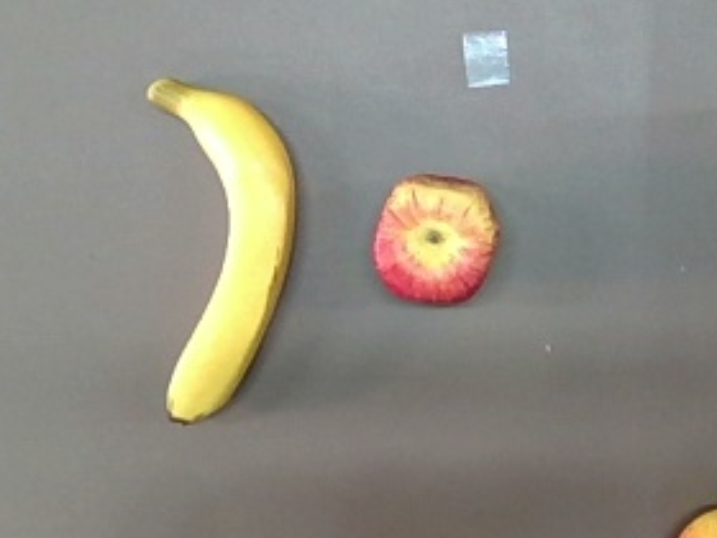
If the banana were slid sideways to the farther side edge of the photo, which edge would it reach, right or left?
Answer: right
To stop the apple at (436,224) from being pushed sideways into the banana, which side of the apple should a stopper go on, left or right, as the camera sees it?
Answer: left
